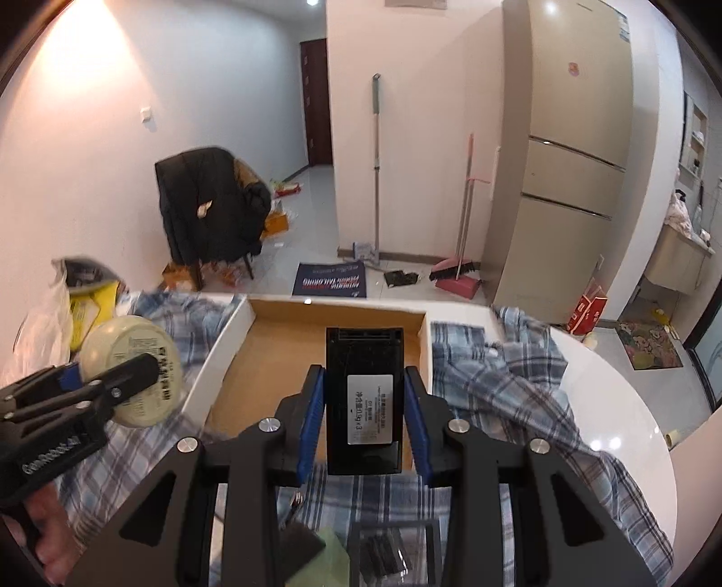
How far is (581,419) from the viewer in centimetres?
24.0

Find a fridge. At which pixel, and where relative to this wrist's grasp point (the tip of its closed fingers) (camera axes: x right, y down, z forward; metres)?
(569, 158), offset (0.839, -0.613, 0.633)

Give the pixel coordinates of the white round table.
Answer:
(632, 406)

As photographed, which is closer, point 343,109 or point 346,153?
point 343,109

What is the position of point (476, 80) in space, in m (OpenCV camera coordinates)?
(0.604, -1.148, 1.001)

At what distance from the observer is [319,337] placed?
13.90 inches

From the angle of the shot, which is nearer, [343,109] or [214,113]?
[343,109]

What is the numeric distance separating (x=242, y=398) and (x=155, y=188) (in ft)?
6.56

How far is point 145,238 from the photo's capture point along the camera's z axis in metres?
1.48

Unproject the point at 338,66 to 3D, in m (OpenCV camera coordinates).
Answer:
(-0.118, -1.281, 1.101)

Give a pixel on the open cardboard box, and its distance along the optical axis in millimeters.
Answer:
(226, 356), 310 millimeters

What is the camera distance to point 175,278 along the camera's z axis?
1.58 metres

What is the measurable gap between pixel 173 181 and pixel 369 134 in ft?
3.57

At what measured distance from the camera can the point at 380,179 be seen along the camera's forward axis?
1495 millimetres

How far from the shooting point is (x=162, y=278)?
1.70 metres

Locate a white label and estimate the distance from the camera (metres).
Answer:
(364,397), 0.111 metres

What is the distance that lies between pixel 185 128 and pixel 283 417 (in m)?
2.46

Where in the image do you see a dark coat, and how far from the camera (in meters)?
(208,212), 1.233 meters

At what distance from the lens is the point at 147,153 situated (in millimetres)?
1285

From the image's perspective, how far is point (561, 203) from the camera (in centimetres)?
89.9

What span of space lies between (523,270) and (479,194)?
0.52 m
